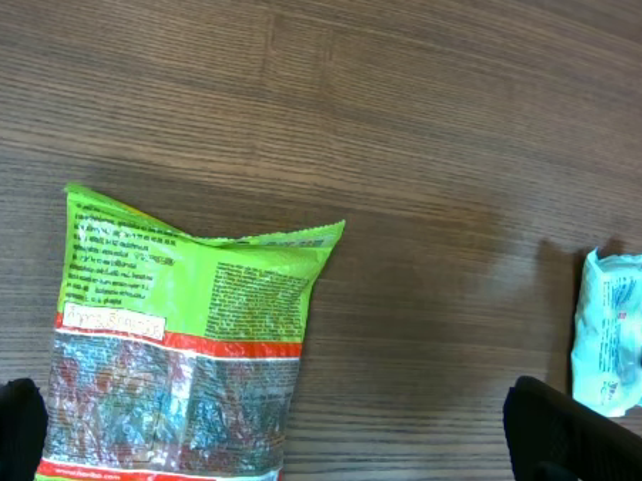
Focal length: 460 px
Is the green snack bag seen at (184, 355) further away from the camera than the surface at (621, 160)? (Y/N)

N

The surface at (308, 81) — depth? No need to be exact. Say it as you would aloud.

Eleven inches

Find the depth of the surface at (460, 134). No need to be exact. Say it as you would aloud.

Twelve inches

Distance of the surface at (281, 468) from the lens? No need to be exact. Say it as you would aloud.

Ten inches

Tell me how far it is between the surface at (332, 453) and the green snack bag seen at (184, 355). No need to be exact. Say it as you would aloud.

Five inches

